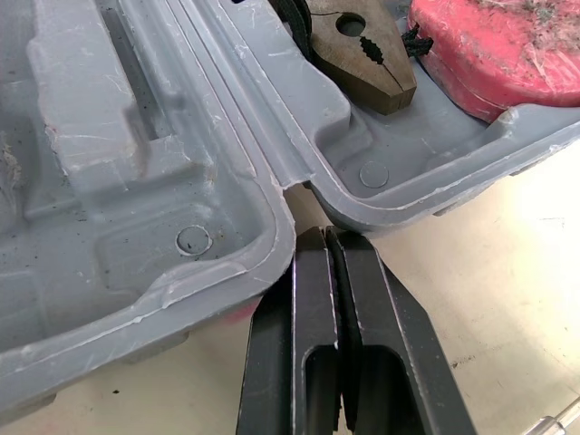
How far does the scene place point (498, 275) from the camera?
0.089m

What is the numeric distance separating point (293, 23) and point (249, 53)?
20 millimetres

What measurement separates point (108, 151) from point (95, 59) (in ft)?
0.089

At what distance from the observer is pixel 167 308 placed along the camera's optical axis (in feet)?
0.196

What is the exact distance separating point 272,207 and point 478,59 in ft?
0.230

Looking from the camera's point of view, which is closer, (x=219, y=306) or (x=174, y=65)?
(x=219, y=306)

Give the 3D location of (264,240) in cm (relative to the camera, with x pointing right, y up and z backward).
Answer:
(-0.5, -0.5, -6.6)

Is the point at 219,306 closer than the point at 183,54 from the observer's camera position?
Yes

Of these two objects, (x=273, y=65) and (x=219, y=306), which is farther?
(x=273, y=65)

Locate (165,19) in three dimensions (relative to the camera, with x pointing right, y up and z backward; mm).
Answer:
(-32, 51, -91)

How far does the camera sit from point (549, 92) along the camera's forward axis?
8.7 cm

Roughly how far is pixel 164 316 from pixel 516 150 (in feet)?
0.283

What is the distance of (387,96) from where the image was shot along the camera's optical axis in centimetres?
9.1

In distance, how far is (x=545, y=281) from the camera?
9.0 cm

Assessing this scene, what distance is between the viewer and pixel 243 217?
0.245 feet

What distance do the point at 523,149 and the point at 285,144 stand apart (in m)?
0.058

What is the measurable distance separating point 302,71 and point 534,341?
87mm

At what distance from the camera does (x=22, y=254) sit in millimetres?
76

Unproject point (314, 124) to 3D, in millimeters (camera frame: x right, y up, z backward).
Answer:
(5, 21, -82)

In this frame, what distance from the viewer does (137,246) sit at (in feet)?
0.259

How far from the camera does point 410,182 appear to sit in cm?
7.9
